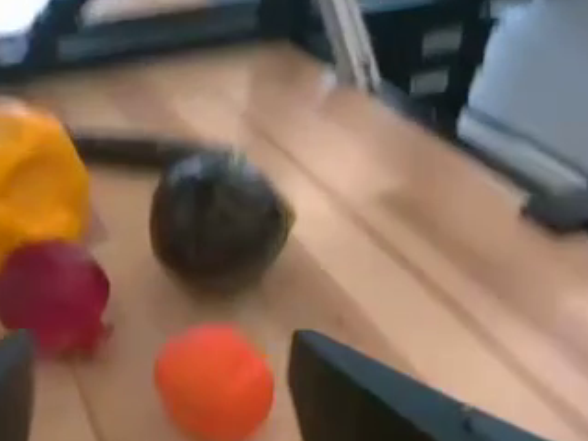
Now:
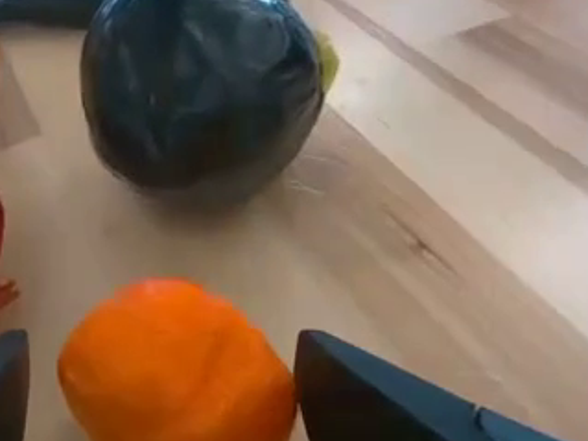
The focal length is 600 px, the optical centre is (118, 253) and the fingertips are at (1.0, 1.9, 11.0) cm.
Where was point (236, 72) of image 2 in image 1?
[242, 221]
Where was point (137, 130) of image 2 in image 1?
[184, 247]
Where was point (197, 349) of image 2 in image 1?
[228, 365]
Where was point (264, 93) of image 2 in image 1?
[255, 231]
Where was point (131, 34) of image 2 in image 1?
[186, 198]
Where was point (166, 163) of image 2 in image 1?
[200, 266]
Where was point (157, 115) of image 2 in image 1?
[197, 241]
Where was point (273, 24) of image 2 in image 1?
[264, 199]
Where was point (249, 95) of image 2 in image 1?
[248, 232]
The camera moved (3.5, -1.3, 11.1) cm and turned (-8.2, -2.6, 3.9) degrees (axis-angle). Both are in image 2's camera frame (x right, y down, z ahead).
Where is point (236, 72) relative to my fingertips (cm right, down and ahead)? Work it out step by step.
Match in image 1: (242, 221)
Lens distortion: small
Corrected for the turn = (242, 221) rotated by (8.2, 2.6, -3.9) degrees = (268, 123)
Parallax in y = 123 - 72 = 51 px
Pixels from centre = 123 - 253 = -130 px
Depth = (focal length * move down - pixels from centre * move ahead) / parallax = (600 * (-1.3) - (-130) * 11.1) / 51 = (-780 - (-1443)) / 51 = 663 / 51 = 13.0 cm
Right of the camera = (x - centre x) * depth / focal length = (236 - 118) * 13.0 / 600 = 2.6 cm
Down from the camera = (y - centre y) * depth / focal length = (72 - 253) * 13.0 / 600 = -3.9 cm
Offset = (right, down, depth) - fingertips = (2.6, -3.9, 13.0) - (1.0, 1.9, 11.0) = (1.6, -5.8, 2.0) cm
Would the fingertips close on that exact spot? no
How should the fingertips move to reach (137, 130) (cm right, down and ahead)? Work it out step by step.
Match in image 1: (184, 247)
Lens distortion: small
Corrected for the turn = (184, 247) rotated by (8.2, 2.6, -3.9) degrees = (209, 155)
Parallax in x = 209 - 137 = 72 px
Pixels from centre = 209 - 118 = 91 px
Depth = (focal length * move right - pixels from centre * move ahead) / parallax = (600 * 3.5 - 91 * 11.1) / 72 = (2100 - 1010.1) / 72 = 1089.9 / 72 = 15.1 cm
Right of the camera = (x - centre x) * depth / focal length = (137 - 118) * 15.1 / 600 = 0.5 cm
Down from the camera = (y - centre y) * depth / focal length = (130 - 253) * 15.1 / 600 = -3.1 cm
Offset = (right, down, depth) - fingertips = (0.5, -3.1, 15.1) - (1.0, 1.9, 11.0) = (-0.5, -5.0, 4.1) cm
Would the fingertips close on that exact spot? no
